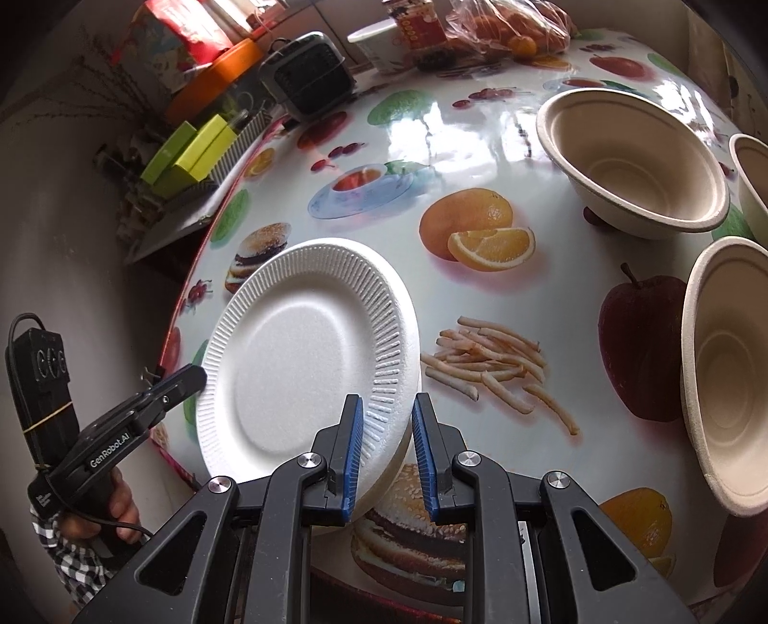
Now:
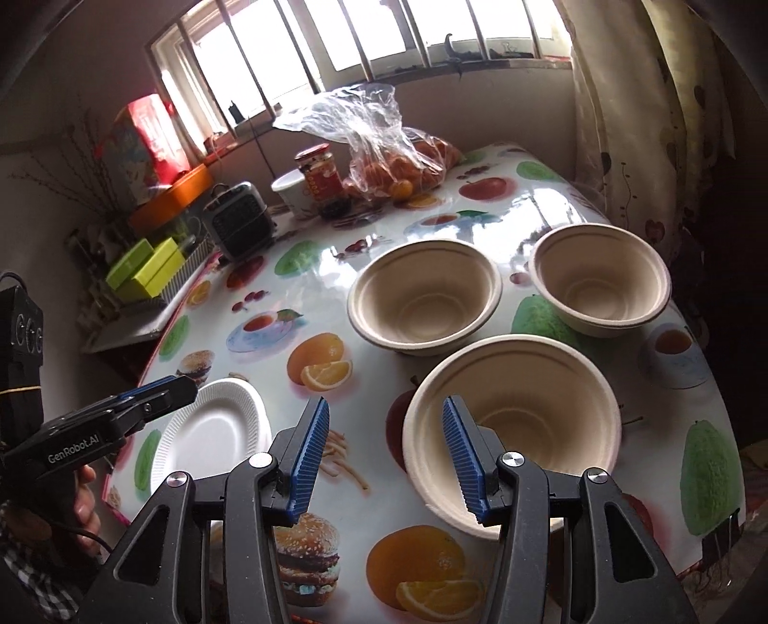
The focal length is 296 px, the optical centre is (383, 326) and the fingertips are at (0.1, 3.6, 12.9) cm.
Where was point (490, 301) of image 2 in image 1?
[720, 188]
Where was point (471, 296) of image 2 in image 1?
[671, 175]
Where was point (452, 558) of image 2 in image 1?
[660, 531]
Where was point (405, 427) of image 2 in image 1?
[685, 349]
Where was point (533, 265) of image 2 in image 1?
[737, 161]
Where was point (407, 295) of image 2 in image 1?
[592, 153]
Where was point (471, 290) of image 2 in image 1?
[671, 167]
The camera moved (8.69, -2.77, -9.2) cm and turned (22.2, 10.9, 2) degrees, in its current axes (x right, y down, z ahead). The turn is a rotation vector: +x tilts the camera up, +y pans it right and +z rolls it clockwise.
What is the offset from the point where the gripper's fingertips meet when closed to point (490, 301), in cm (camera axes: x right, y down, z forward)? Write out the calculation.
In image 1: (720, 188)
Lens distortion: too large to triangulate
Depth ≈ 21.3 cm
Right of the camera ≈ 8.1 cm
Down from the camera ≈ -1.9 cm
From the fingertips = (right, down, depth) - fingertips = (8.1, -1.9, 21.3) - (0.1, 3.6, 12.9) = (8.0, -5.5, 8.4) cm
Between the fingers? no
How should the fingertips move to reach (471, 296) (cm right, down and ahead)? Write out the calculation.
In image 1: (671, 175)
Lens distortion: too large to triangulate
Depth ≈ 26.4 cm
Right of the camera ≈ 8.1 cm
Down from the camera ≈ -2.7 cm
From the fingertips = (right, down, depth) - fingertips = (8.1, -2.7, 26.4) - (0.1, 3.6, 12.9) = (8.0, -6.3, 13.5) cm
Between the fingers? no
